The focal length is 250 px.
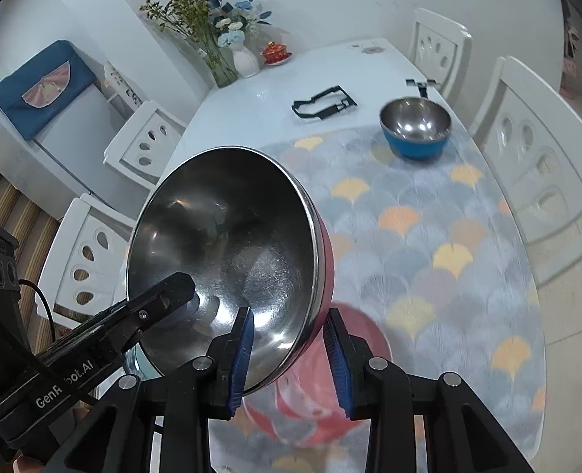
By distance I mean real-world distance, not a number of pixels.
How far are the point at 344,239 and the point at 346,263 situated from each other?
0.119 feet

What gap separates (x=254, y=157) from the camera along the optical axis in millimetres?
116

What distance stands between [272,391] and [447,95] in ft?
2.423

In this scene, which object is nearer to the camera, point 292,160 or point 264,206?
point 264,206

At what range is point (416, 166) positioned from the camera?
1.150 ft

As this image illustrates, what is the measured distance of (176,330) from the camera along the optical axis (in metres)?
0.131

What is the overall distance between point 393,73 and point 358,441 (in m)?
0.788

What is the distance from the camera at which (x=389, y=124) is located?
0.357 m

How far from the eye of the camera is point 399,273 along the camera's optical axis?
0.280m

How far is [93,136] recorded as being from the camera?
872 millimetres

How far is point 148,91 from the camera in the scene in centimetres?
80.2

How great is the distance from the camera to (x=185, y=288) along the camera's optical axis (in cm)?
13.3

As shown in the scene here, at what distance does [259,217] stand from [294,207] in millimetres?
28

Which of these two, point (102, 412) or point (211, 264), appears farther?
point (211, 264)

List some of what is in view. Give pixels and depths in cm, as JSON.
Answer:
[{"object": "blue steel-lined bowl", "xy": [415, 128], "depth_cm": 35.6}, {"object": "red plate", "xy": [313, 384], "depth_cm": 24.7}]

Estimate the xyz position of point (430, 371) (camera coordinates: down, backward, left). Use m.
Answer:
(0.139, -0.209, -0.149)

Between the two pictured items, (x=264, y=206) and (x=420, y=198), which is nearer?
(x=264, y=206)

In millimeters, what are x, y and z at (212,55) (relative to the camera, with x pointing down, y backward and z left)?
(-726, -776, 301)
